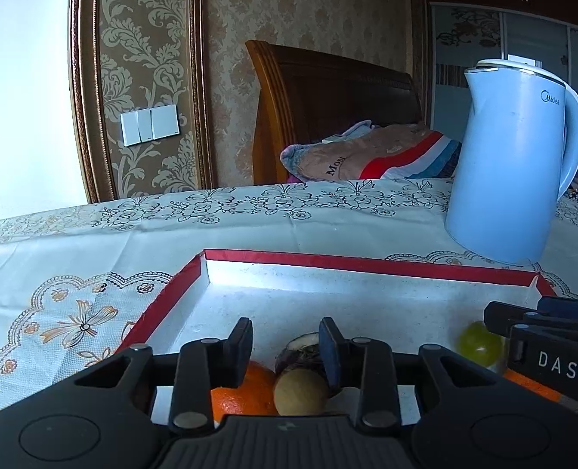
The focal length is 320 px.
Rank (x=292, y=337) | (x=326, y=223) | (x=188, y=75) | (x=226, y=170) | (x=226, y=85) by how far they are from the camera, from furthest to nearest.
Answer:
1. (x=226, y=170)
2. (x=226, y=85)
3. (x=188, y=75)
4. (x=326, y=223)
5. (x=292, y=337)

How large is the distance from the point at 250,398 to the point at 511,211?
0.335 m

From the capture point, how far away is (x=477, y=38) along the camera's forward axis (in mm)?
2542

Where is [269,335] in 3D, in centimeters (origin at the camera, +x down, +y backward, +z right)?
(7.5, -23.0, -1.4)

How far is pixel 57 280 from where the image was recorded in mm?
291

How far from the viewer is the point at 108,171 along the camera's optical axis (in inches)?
28.73

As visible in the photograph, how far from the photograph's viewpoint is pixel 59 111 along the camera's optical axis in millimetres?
592

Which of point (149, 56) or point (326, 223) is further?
point (149, 56)

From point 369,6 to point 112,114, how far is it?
1.765m

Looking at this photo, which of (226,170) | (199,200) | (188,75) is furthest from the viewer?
(226,170)

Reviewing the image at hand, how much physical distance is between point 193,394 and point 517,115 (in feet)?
1.236

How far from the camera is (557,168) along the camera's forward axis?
28.3cm

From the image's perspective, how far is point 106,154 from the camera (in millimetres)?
712

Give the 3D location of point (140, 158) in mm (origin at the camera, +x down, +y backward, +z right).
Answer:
(-211, -803, -406)

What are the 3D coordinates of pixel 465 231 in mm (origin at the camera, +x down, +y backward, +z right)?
(-5, -354, 215)

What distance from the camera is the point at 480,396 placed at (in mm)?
59

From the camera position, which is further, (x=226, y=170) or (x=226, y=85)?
(x=226, y=170)

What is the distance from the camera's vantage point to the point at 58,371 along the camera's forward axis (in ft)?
0.598

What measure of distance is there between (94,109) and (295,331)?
29.18 inches

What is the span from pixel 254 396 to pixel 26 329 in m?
0.239

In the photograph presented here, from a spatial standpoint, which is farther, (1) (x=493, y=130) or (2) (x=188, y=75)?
(2) (x=188, y=75)

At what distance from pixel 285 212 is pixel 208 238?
0.395ft

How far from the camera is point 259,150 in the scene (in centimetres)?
115.8
